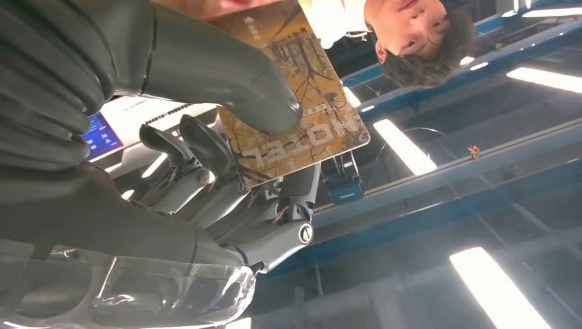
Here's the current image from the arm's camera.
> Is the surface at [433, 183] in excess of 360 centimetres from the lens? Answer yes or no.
No.
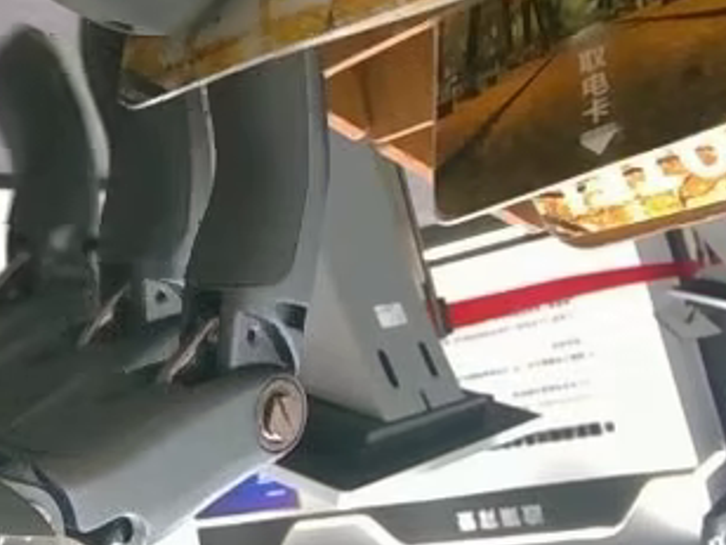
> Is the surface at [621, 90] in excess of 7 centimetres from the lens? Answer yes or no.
Yes.
